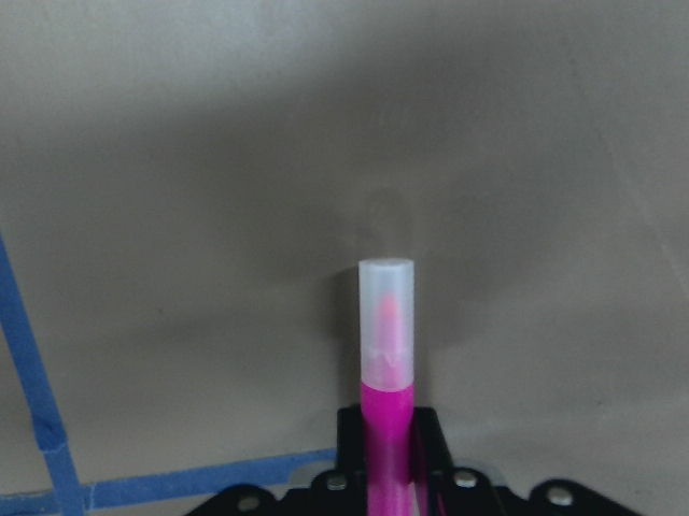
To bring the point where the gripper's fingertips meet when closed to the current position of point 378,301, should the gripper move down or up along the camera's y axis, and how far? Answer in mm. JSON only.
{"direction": "up", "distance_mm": 46}

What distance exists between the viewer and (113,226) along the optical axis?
0.507 ft

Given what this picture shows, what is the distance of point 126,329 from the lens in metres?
0.160

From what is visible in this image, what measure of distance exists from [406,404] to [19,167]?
0.138m

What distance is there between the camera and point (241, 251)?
153 millimetres

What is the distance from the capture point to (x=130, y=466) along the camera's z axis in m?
0.169

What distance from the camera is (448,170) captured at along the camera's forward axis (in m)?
0.144

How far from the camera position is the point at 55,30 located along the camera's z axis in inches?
5.74

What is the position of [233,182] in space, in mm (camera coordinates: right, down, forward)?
(-34, -23, 149)

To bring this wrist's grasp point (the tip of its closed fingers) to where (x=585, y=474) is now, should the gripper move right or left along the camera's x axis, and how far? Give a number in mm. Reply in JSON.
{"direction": "right", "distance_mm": 62}

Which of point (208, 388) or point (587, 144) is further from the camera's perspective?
point (208, 388)

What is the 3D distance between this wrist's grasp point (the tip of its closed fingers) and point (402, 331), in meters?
0.042

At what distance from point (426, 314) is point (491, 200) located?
1.52 inches

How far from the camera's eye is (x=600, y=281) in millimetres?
145

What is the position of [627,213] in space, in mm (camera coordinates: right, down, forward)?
(79, -13, 142)

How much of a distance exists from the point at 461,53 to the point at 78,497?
19.0 centimetres

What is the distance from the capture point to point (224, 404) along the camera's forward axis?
162 millimetres

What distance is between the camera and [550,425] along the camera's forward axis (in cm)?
15.4

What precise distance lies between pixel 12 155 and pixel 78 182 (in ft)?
0.073

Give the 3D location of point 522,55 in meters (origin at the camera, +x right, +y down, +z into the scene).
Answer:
(0.048, -0.056, 0.137)

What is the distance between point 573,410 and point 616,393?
1.3 cm

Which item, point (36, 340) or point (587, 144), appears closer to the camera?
point (587, 144)

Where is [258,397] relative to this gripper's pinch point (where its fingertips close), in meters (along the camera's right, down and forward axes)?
(-0.041, -0.013, 0.000)

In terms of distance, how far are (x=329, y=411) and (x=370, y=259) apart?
51 mm
